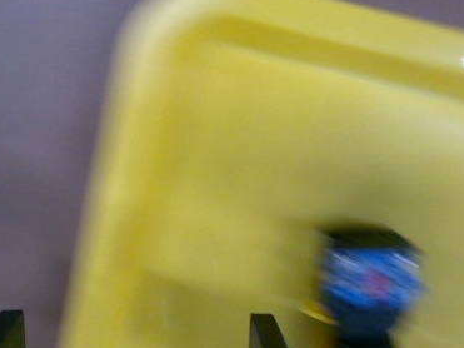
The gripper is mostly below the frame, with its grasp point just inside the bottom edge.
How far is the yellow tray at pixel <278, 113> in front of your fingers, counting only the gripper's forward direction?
Close to 5.9 centimetres.
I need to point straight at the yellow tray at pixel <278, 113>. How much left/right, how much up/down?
5.8 centimetres to the right and 7.2 centimetres up, then it's aligned.
